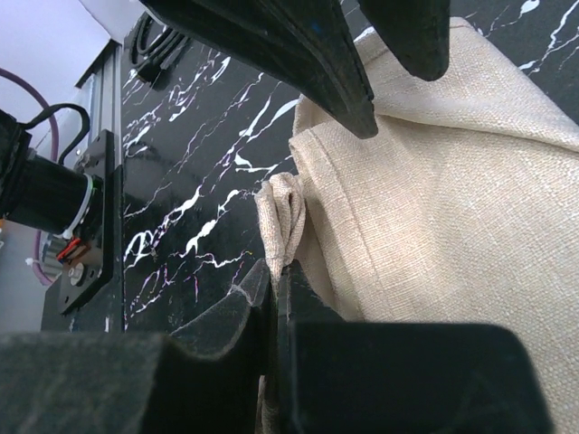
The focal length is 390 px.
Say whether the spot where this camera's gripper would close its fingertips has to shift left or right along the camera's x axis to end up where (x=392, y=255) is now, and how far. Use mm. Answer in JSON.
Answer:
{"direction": "right", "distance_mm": 42}

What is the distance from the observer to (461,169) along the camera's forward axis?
0.133 m

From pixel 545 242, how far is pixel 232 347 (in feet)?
0.312

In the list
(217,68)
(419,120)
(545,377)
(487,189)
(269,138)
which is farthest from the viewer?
(217,68)

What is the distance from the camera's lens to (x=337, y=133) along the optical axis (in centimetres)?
16.6

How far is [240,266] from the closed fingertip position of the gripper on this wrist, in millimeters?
65

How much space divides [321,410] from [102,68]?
0.632m

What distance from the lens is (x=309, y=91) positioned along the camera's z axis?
120 mm

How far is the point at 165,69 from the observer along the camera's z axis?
1.289 ft

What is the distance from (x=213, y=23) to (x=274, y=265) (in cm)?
7.5

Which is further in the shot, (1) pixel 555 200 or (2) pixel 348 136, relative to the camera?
(2) pixel 348 136

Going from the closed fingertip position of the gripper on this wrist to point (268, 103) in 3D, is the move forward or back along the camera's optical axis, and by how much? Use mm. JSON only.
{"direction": "forward", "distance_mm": 100}

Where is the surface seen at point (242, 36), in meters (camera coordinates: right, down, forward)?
(-0.014, -0.053, 0.116)

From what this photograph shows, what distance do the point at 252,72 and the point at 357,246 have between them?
17.8 cm

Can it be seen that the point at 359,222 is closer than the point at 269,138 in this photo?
Yes

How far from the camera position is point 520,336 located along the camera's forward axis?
0.106 m

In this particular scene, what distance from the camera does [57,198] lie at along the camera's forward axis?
13.31 inches

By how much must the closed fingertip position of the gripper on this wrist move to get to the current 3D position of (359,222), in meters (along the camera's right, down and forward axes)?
(0.032, -0.017, 0.001)

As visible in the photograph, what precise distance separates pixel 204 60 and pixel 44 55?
1.103 feet

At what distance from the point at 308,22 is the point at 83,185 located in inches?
13.03

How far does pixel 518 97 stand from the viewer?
5.10 inches

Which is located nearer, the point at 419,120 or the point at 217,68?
the point at 419,120

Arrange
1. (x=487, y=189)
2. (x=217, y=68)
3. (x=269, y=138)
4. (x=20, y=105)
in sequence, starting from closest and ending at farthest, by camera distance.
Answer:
(x=487, y=189) → (x=269, y=138) → (x=217, y=68) → (x=20, y=105)

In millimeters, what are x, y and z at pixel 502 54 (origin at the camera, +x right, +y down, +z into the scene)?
(85, -65, 154)

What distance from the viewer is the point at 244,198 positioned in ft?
0.753

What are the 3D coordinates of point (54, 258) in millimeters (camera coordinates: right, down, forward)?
(-234, 41, 392)

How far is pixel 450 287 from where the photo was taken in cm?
12.5
